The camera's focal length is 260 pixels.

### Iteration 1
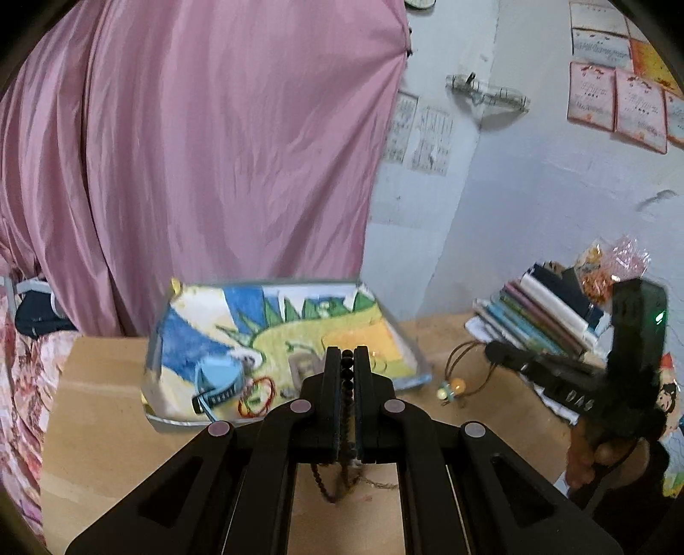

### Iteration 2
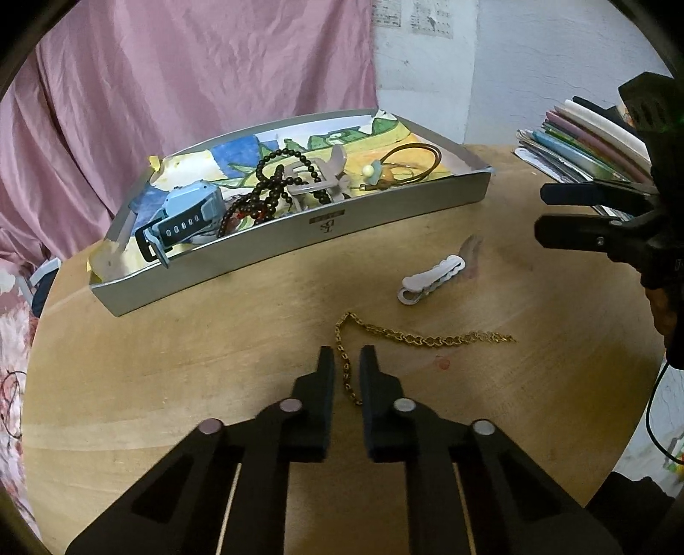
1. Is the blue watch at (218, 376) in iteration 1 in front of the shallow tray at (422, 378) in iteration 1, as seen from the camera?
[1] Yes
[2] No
[1] Yes

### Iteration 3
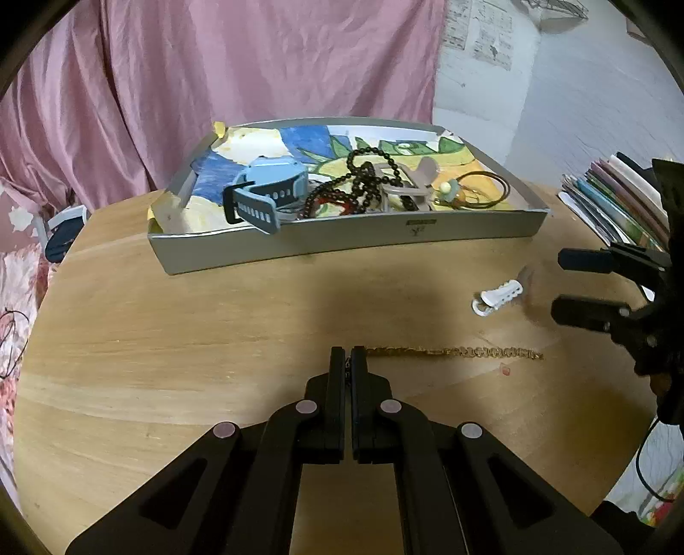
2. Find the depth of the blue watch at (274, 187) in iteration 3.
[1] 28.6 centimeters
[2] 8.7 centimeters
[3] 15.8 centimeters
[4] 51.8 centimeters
[3] 15.8 centimeters

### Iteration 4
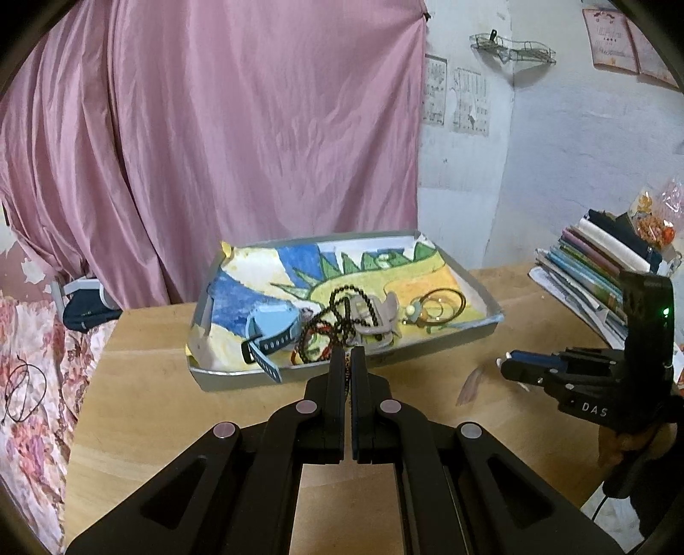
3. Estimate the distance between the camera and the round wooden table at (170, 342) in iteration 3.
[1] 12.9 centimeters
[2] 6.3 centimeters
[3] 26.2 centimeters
[1] 12.9 centimeters
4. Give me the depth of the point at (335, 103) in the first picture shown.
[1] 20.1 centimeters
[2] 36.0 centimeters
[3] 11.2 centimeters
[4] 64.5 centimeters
[4] 64.5 centimeters

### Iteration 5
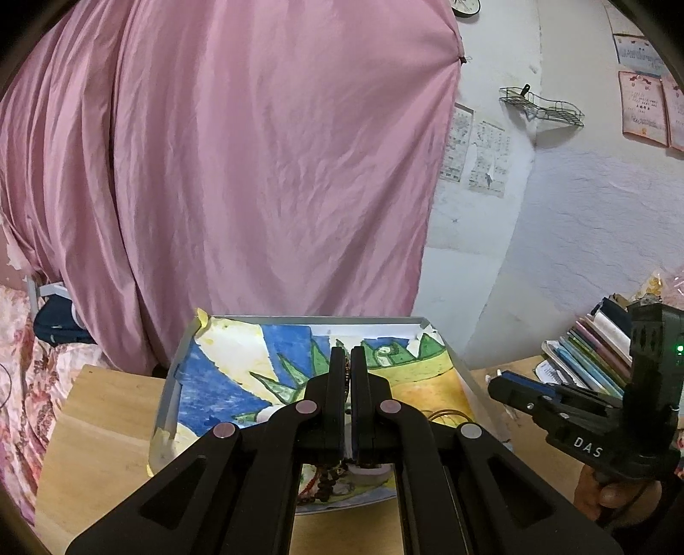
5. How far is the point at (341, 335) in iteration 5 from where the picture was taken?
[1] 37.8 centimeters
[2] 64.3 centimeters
[1] 37.8 centimeters
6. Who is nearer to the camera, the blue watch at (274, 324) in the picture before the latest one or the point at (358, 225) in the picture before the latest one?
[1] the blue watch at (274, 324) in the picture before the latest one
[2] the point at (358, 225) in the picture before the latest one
[1] the blue watch at (274, 324) in the picture before the latest one
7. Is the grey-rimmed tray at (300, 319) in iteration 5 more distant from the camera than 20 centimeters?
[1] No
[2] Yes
[2] Yes
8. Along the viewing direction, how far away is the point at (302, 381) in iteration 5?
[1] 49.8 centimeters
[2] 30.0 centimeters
[2] 30.0 centimeters
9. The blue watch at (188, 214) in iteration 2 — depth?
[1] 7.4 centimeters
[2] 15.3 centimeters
[2] 15.3 centimeters
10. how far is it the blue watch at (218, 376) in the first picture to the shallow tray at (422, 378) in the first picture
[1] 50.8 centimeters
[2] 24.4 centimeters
[2] 24.4 centimeters
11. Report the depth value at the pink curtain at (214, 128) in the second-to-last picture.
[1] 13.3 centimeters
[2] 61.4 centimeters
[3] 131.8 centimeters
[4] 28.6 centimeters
[2] 61.4 centimeters
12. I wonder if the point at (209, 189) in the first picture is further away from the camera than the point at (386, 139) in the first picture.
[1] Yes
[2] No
[2] No
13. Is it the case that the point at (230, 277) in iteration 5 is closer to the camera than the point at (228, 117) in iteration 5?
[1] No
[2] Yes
[1] No
